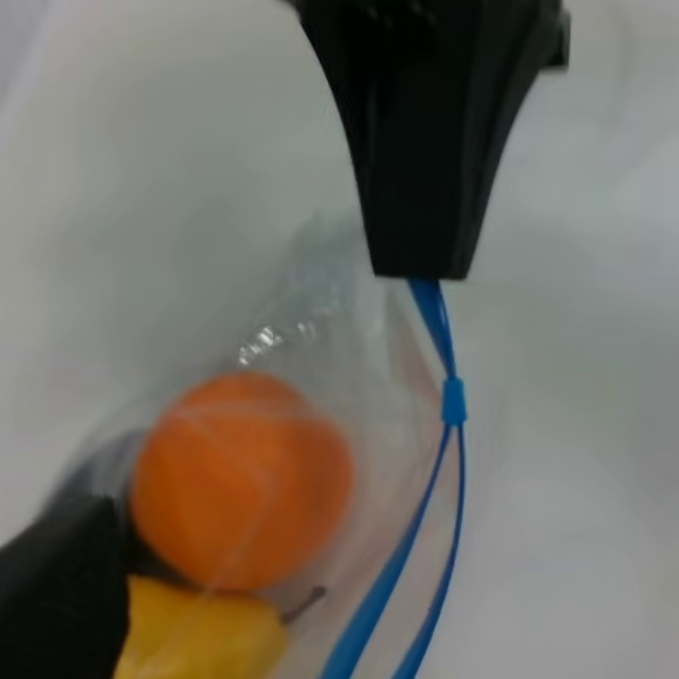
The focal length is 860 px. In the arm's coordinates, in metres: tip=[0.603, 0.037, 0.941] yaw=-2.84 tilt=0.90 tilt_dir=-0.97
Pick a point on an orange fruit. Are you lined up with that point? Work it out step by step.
Orange fruit: pixel (241, 483)
Going straight down, the gripper lands at: (633, 668)
Gap right in the image ≈ -0.121 m
Gap up in the image ≈ 0.060 m
Image right, in the arm's axes = (cos(yaw), sin(yaw)) = (cos(-2.84), sin(-2.84)) = (-0.955, -0.297)
Image up, in the arm's axes = (-sin(yaw), cos(yaw)) = (0.297, -0.955)
Move = gap right × image right + gap up × image up = -0.121 × (-0.955, -0.297) + 0.060 × (0.297, -0.955) = (0.133, -0.021) m
Goal = tip + move = (0.603, 0.037) + (0.133, -0.021) = (0.736, 0.016) m
Length of the move = √(0.133² + (-0.021)²) = 0.135 m
Lined up (within 0.02 m)? 0.135 ≥ 0.02, so no
